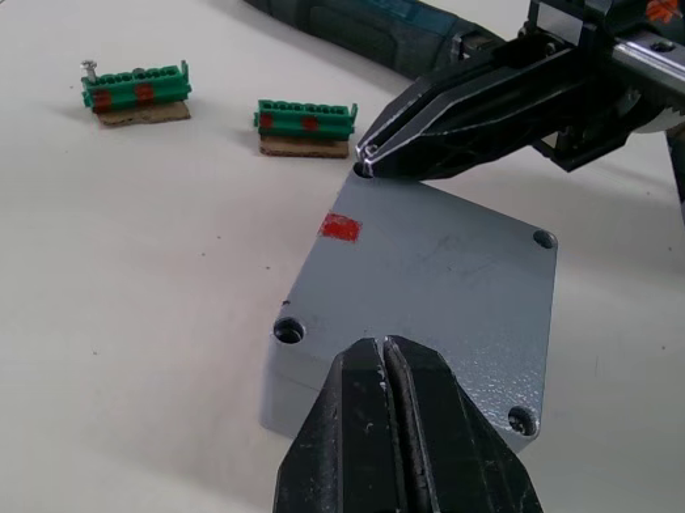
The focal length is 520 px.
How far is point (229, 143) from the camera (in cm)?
24.9
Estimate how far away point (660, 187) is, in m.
0.30
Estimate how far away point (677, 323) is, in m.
0.24
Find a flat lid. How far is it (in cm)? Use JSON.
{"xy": [438, 301], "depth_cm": 14.5}
